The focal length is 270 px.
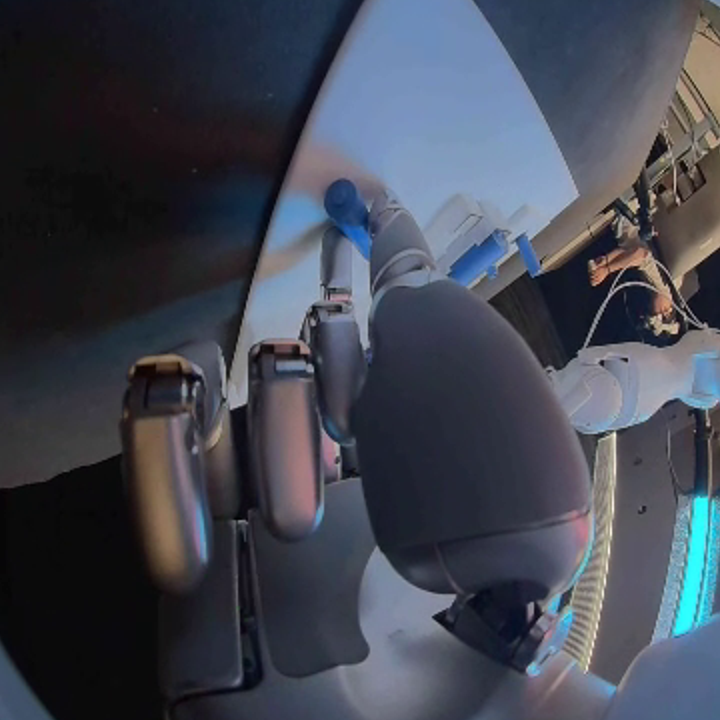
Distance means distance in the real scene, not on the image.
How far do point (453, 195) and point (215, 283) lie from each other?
0.452 ft

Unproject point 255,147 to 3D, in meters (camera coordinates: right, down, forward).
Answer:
(-0.035, -0.053, 0.072)

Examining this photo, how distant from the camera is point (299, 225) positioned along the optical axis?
0.362 ft

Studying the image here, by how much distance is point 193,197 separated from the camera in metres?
0.075

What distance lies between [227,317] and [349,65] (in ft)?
0.422

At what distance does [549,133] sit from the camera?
4.63 inches

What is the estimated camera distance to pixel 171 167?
0.061 metres

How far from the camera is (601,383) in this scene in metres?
0.282

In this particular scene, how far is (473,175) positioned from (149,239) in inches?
6.35

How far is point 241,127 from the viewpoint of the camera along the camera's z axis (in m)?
0.063

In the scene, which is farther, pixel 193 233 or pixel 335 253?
pixel 335 253

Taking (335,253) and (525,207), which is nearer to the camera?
(335,253)

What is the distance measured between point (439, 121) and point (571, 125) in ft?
0.411

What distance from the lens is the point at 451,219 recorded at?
0.500ft

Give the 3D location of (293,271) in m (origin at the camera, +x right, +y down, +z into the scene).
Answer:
(-0.036, -0.037, 0.138)

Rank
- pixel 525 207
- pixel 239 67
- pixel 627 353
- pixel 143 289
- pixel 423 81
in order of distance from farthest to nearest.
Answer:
pixel 627 353, pixel 525 207, pixel 143 289, pixel 423 81, pixel 239 67

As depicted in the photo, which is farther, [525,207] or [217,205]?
[525,207]

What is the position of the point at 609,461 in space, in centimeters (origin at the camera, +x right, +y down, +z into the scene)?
(258.8, 96.8, 204.5)

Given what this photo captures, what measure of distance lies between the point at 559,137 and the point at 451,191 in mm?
94

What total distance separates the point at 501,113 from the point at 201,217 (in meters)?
0.136

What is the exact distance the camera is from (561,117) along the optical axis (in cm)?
10.7

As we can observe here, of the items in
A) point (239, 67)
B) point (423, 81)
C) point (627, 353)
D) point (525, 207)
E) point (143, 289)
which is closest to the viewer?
point (239, 67)

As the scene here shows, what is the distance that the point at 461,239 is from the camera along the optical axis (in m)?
0.167
